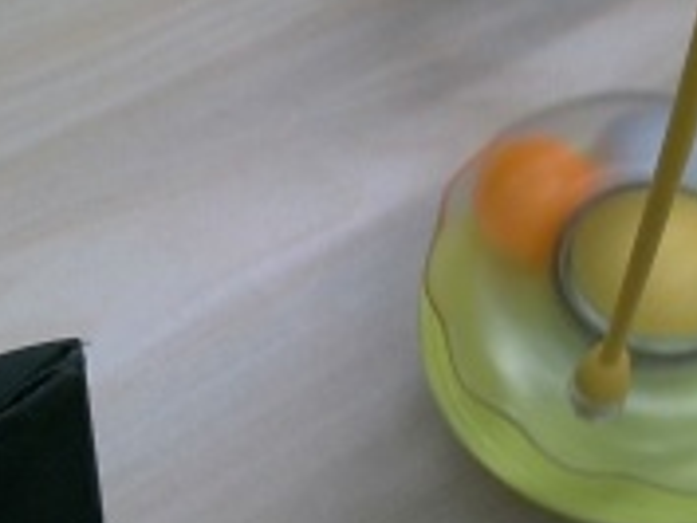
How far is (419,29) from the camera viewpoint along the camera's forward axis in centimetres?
24.4

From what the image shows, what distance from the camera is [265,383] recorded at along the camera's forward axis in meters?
0.207

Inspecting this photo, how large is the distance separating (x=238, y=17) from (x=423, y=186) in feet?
0.243

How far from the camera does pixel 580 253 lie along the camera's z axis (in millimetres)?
155

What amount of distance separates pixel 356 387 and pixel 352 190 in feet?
0.173

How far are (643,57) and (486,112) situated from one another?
4.8 centimetres

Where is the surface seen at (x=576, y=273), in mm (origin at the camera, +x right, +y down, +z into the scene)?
(42, 2, 154)

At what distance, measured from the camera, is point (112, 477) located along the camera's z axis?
20.1cm

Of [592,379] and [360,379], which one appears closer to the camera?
[592,379]

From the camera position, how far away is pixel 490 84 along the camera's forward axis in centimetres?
23.5

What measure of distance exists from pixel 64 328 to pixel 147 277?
0.023 meters

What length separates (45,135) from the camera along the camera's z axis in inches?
9.38

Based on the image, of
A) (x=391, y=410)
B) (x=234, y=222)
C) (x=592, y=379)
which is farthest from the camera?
(x=234, y=222)

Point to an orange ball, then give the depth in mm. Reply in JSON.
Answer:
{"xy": [529, 190], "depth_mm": 163}

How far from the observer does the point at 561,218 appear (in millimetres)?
159

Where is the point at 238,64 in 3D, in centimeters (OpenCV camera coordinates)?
(-2.9, -5.3, 24.3)

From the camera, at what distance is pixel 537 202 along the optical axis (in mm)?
161

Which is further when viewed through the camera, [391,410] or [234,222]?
[234,222]
